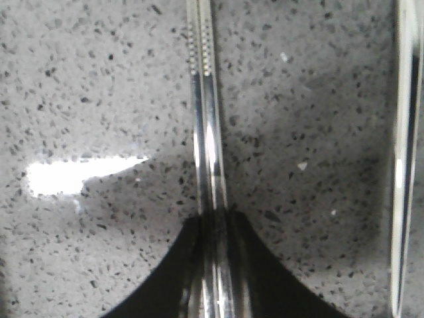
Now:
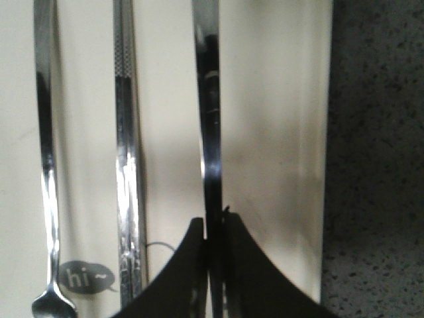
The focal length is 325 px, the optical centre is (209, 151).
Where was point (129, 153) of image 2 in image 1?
out of view
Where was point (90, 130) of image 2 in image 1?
out of view
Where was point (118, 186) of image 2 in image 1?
out of view
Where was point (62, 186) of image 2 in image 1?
out of view
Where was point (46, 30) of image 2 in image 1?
out of view
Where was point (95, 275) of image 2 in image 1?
out of view
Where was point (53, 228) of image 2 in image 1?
out of view
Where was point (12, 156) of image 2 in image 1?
out of view
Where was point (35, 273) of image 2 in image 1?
out of view
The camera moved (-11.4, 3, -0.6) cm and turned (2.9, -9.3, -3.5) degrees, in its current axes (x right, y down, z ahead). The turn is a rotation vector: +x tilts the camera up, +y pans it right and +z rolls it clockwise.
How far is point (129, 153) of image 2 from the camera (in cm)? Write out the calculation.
Same point in image 1: out of view, so can't triangulate
Depth ≈ 15.3 cm
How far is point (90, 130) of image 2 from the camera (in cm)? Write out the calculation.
Same point in image 1: out of view, so can't triangulate
Depth ≈ 15.5 cm
